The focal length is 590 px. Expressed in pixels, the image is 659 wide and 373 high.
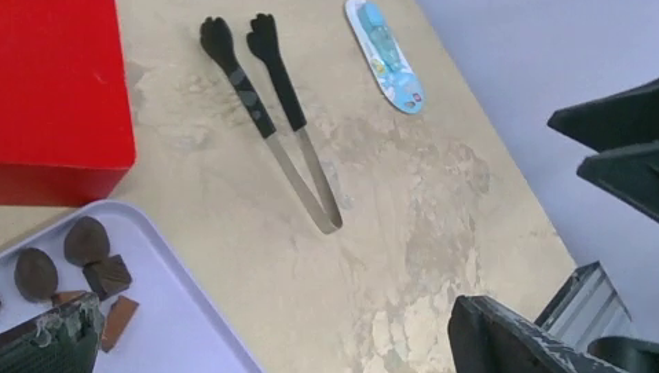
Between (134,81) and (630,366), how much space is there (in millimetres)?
522

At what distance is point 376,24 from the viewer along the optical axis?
2.524 feet

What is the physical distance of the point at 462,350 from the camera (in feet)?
0.482

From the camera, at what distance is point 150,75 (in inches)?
20.84

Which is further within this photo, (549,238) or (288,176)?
(549,238)

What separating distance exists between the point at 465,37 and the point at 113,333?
0.686 m

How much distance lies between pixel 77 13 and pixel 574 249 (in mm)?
749

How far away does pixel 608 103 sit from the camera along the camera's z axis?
41.3 cm

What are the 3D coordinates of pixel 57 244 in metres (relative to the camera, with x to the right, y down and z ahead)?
(-0.193, 0.041, 0.412)

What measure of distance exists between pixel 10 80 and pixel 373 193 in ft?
1.238

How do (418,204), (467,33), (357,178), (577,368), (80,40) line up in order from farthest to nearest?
(467,33), (418,204), (357,178), (80,40), (577,368)

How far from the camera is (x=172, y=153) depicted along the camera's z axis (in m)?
0.509

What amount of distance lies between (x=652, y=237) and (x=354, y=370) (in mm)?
511

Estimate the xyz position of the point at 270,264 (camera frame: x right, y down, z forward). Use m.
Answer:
(-0.053, 0.070, 0.522)

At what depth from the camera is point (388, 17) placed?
813 millimetres

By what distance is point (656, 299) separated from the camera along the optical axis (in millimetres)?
831

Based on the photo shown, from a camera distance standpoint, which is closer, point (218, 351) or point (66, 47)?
point (66, 47)

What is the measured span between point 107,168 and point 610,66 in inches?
25.88

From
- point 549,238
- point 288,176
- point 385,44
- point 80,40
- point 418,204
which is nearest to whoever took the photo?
point 80,40

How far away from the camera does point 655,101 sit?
1.340 ft

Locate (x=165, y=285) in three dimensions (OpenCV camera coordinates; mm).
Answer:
(-126, 76, 451)

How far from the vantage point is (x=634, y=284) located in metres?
0.844
